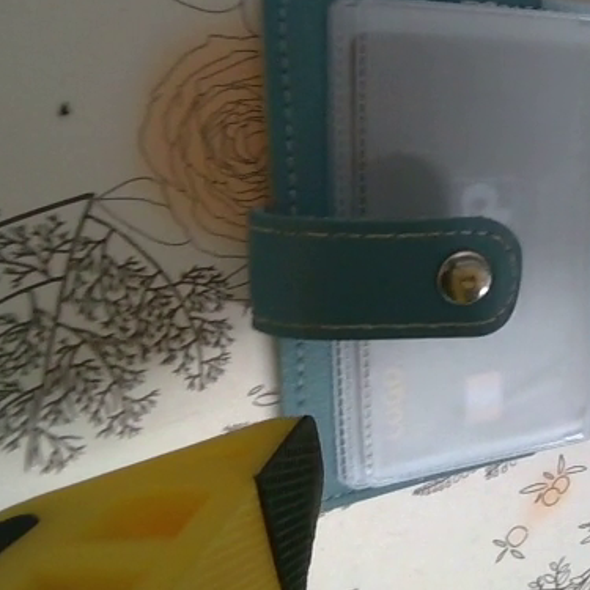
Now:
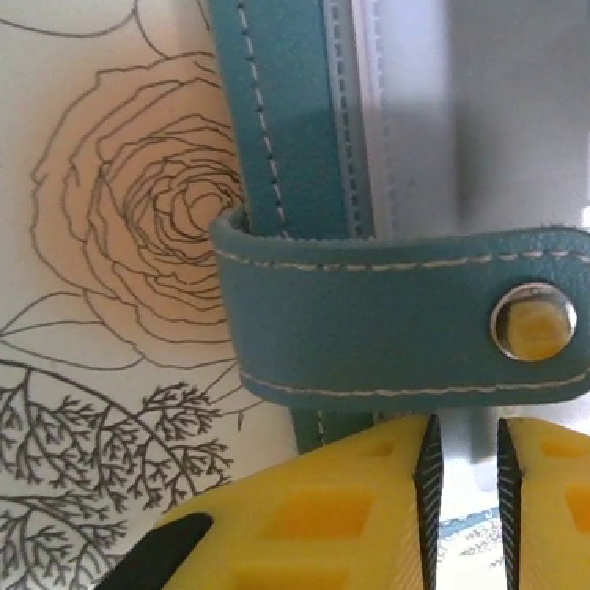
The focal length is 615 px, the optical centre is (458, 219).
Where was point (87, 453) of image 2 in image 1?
[132, 306]
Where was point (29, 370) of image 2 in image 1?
[111, 230]
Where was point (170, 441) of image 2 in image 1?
[193, 311]
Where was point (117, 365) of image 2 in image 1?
[171, 241]
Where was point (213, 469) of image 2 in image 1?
[218, 343]
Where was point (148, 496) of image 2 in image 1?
[167, 353]
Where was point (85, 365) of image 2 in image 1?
[149, 236]
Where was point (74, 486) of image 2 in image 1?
[117, 331]
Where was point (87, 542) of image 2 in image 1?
[113, 381]
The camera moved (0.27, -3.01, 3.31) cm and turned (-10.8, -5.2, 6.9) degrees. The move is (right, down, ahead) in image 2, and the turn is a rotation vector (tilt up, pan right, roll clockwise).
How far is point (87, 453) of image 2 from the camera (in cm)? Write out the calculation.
In image 1: (132, 306)
Lens distortion: small
Corrected for the turn = (132, 306) rotated by (10.8, 5.2, -6.9) degrees = (209, 222)
Disparity in y = 222 - 453 = -231 px
Pixels from centre = 222 - 219 = 3 px
Depth = (focal length · move down - pixels from centre · move ahead) / disparity = (615 · (-3.01) - 3 · 3.31) / (-231) = (-1851.15 - 9.93) / (-231) = -1861.08 / (-231) = 8.1 cm
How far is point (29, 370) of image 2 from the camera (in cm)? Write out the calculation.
In image 1: (111, 230)
Lens distortion: too large to triangulate
Depth ≈ 7.5 cm
